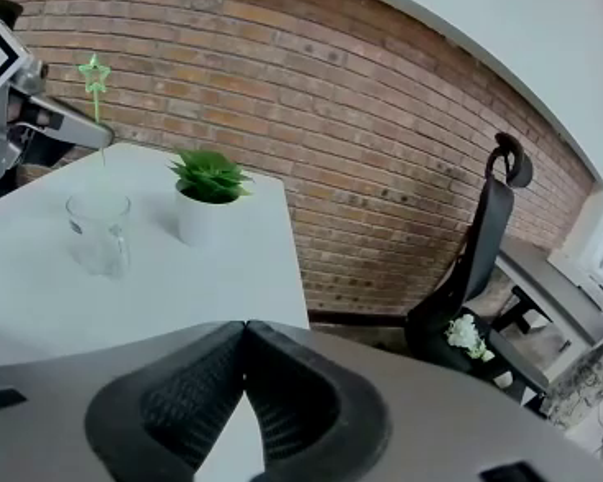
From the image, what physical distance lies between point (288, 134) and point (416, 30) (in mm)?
619

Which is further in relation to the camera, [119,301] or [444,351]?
[444,351]

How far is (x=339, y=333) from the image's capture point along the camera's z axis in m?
1.43

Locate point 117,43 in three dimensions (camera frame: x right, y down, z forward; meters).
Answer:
(-0.567, -0.632, 0.499)

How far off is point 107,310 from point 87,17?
942mm

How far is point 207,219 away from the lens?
368mm

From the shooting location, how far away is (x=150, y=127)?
68.6cm

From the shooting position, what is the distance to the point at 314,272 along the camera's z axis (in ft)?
3.96

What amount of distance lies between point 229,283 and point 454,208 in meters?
1.21

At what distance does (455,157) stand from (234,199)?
106.8cm

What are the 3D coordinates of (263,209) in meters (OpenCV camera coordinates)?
(-0.093, -0.077, 0.611)

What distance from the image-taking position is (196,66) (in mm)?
619

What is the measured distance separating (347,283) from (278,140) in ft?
2.64

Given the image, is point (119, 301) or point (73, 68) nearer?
point (119, 301)

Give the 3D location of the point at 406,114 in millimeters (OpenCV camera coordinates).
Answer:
(420, -464, 871)

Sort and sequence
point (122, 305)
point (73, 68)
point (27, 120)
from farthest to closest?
point (73, 68)
point (122, 305)
point (27, 120)

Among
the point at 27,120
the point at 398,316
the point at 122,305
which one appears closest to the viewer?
the point at 27,120

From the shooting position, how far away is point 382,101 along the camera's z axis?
2.700 feet

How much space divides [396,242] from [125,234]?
1166mm

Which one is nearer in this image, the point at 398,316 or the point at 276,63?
the point at 276,63

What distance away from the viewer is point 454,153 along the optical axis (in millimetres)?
1014

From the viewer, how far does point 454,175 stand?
1.07 m

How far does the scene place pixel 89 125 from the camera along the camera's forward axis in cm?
18.0
